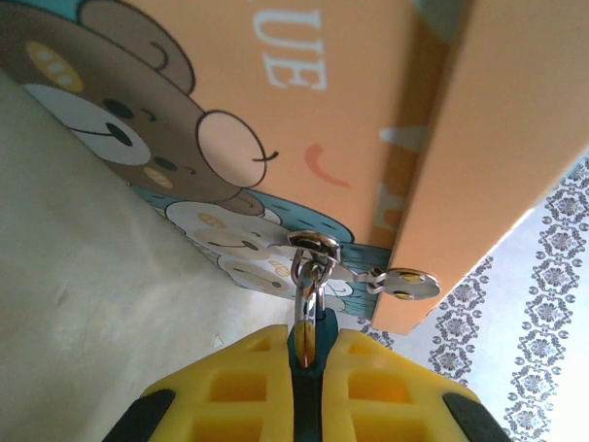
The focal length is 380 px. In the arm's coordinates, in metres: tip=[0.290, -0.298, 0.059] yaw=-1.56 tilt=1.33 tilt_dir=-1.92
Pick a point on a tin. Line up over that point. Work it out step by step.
Tin: pixel (321, 92)
Spot straight below the gripper: (148, 309)
Gap right in the image ≈ -0.001 m
Gap up in the image ≈ 0.070 m
Image right, in the arm's axes = (cos(yaw), sin(yaw)) = (cos(-1.56), sin(-1.56)) = (0.011, -1.000)
Image up, in the arm's axes = (-sin(yaw), cos(yaw)) = (1.000, 0.011)
Move = gap right × image right + gap up × image up = -0.001 × (0.011, -1.000) + 0.070 × (1.000, 0.011) = (0.070, 0.002) m
Target = tip + move = (0.290, -0.298) + (0.070, 0.002) = (0.360, -0.296) m
Distance to move = √(0.070² + 0.002²) = 0.070 m
Lined up to begin with (within 0.02 m)? 0.070 ≥ 0.02, so no
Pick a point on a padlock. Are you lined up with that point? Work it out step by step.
Padlock: pixel (307, 316)
Spot straight below the gripper: (148, 309)
Gap right in the image ≈ -0.001 m
Gap up in the image ≈ 0.018 m
Image right, in the arm's axes = (cos(yaw), sin(yaw)) = (cos(-1.56), sin(-1.56)) = (0.011, -1.000)
Image up, in the arm's axes = (-sin(yaw), cos(yaw)) = (1.000, 0.011)
Move = gap right × image right + gap up × image up = -0.001 × (0.011, -1.000) + 0.018 × (1.000, 0.011) = (0.018, 0.001) m
Target = tip + move = (0.290, -0.298) + (0.018, 0.001) = (0.308, -0.297) m
Distance to move = √(0.018² + 0.001²) = 0.018 m
Lined up (within 0.02 m)? 0.018 < 0.02, so yes
